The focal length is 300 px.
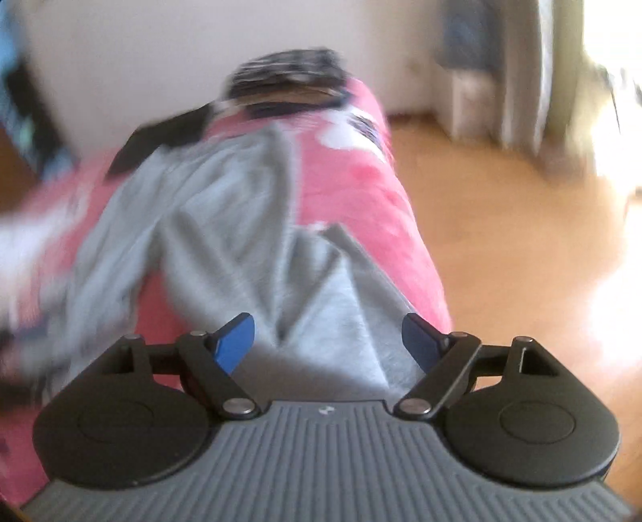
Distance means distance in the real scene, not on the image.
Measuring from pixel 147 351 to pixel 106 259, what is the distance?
0.339m

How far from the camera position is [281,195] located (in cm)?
39.0

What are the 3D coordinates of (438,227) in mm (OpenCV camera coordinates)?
(394, -95, 1005)

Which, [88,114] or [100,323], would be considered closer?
[100,323]

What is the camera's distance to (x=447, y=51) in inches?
46.00

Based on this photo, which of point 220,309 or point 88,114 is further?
point 88,114

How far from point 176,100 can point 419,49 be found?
1320mm

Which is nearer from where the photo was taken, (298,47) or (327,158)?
(327,158)

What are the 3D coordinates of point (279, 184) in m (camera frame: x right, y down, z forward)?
(-0.064, -0.097, 0.406)

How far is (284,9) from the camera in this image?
1.053 metres

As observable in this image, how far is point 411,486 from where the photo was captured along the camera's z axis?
0.115 ft

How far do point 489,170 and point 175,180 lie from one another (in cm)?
125.4

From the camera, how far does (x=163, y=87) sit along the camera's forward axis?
4.255 feet

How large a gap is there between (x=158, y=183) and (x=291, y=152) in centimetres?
25.4

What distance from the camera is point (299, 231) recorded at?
0.342 meters

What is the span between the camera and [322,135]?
50.1 centimetres

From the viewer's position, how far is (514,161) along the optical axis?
47.74 inches

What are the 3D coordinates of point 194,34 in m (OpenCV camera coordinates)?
(-0.657, -1.099, 1.100)

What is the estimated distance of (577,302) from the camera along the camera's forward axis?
724 millimetres

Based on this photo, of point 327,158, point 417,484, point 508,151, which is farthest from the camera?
point 508,151

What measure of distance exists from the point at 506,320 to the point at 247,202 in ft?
2.508

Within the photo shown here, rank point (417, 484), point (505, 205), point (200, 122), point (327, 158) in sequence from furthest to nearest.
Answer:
point (505, 205), point (200, 122), point (327, 158), point (417, 484)

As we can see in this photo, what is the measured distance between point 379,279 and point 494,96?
135.4cm
